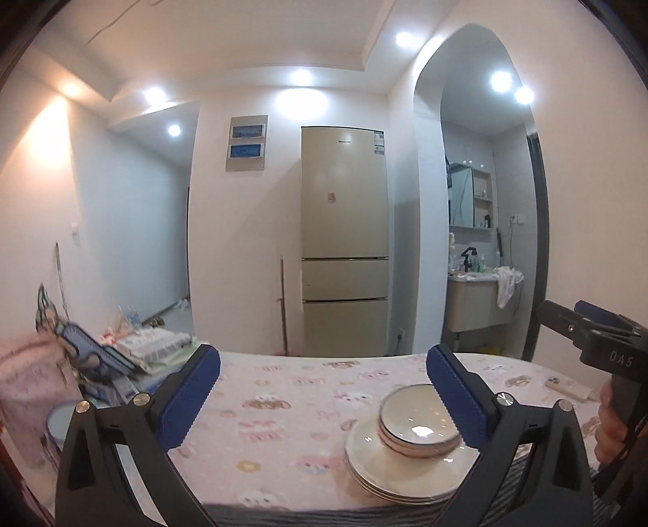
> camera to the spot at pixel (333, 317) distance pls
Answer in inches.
Approx. 58.2 in
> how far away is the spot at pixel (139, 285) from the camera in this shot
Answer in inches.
Approx. 100.7 in
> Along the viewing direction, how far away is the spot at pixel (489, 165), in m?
Approx. 2.030 m
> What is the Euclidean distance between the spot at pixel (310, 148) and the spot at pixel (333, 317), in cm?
Approx. 102.4 cm
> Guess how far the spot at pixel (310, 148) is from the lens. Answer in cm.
Approx. 135.8 cm
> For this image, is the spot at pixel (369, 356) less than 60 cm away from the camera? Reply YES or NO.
NO
